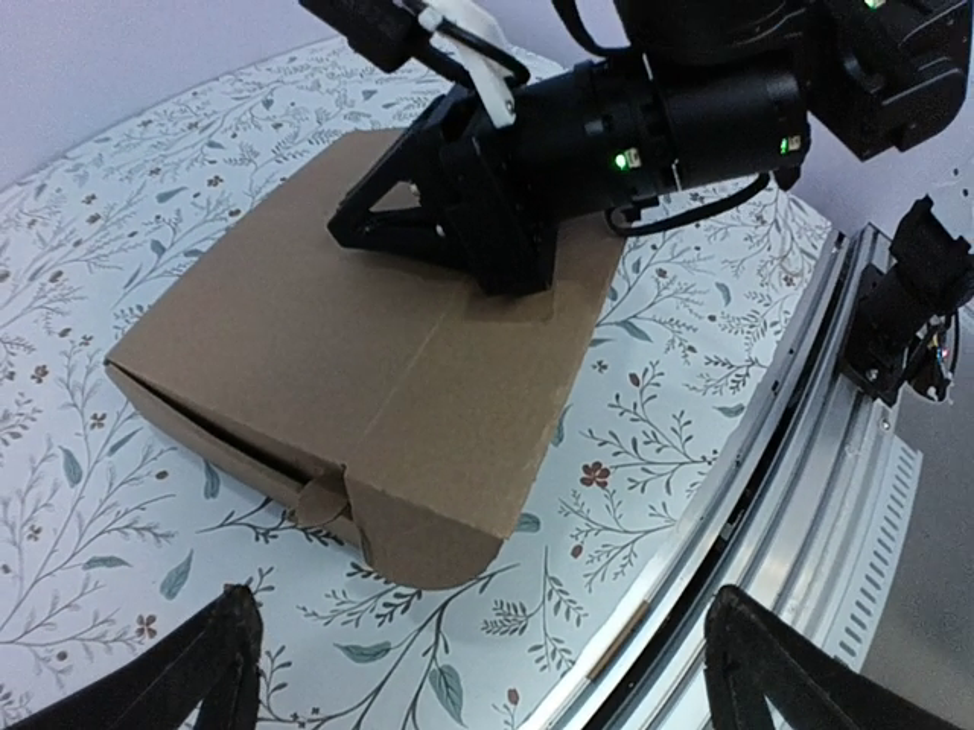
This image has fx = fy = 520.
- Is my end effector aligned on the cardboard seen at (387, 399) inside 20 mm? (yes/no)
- No
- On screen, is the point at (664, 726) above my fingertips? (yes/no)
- No
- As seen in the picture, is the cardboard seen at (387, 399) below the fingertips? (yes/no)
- No
